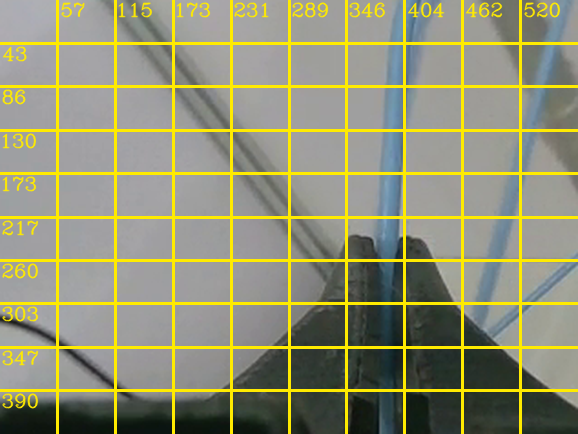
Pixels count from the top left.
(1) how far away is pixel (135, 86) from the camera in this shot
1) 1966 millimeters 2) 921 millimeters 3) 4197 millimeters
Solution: 2) 921 millimeters
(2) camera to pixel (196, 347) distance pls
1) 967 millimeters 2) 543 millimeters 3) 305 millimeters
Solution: 1) 967 millimeters
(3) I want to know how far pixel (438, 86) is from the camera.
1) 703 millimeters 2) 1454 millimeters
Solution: 1) 703 millimeters
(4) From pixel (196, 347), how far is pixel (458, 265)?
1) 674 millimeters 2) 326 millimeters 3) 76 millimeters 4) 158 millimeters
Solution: 2) 326 millimeters
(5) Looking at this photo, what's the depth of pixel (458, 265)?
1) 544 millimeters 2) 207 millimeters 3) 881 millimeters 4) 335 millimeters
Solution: 3) 881 millimeters
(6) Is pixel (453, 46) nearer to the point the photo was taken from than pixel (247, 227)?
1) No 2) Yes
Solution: 2) Yes
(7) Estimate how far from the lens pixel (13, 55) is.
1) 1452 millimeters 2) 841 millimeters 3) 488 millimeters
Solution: 2) 841 millimeters
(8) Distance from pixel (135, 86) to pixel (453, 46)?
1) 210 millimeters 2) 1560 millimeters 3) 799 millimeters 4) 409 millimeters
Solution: 4) 409 millimeters
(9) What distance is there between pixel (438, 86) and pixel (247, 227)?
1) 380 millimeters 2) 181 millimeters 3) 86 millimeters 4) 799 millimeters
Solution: 1) 380 millimeters
